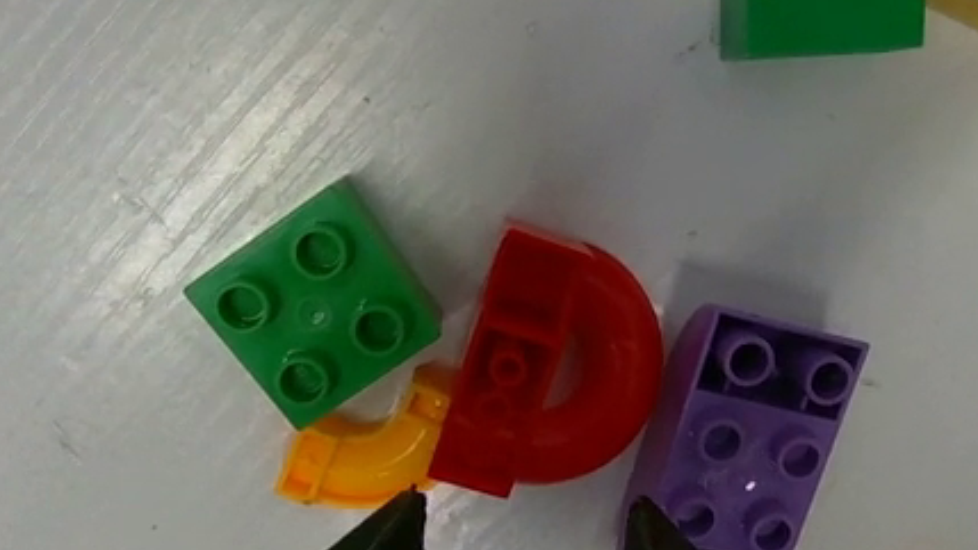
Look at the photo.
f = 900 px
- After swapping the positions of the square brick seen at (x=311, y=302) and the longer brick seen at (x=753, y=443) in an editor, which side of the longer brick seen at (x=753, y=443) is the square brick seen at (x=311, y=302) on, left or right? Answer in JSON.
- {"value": "right"}
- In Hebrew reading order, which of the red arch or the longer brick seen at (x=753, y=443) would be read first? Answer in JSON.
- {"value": "the longer brick"}
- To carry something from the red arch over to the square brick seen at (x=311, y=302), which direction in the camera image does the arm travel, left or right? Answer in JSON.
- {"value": "left"}
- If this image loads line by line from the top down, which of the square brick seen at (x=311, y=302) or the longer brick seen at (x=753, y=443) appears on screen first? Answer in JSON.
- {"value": "the square brick"}
